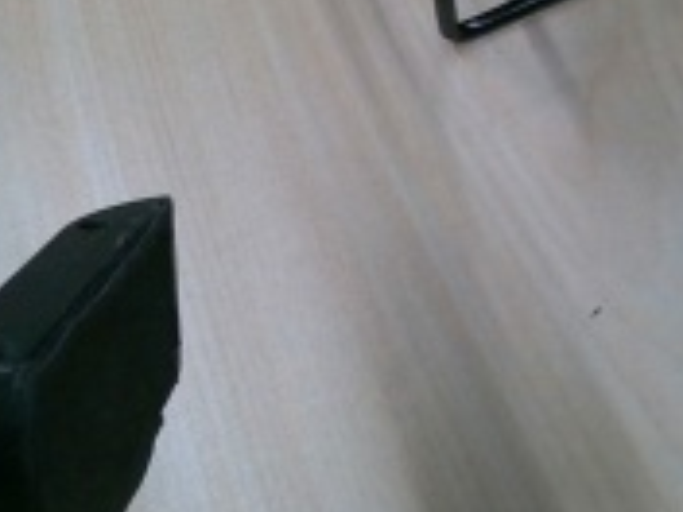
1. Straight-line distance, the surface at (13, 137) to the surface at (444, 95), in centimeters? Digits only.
9.5
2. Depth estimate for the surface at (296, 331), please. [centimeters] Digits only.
16.3
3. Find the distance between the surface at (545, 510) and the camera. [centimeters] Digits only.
14.5
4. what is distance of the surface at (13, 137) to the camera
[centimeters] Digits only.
18.8
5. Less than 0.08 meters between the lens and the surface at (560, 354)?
nope
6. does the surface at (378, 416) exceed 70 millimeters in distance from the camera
yep
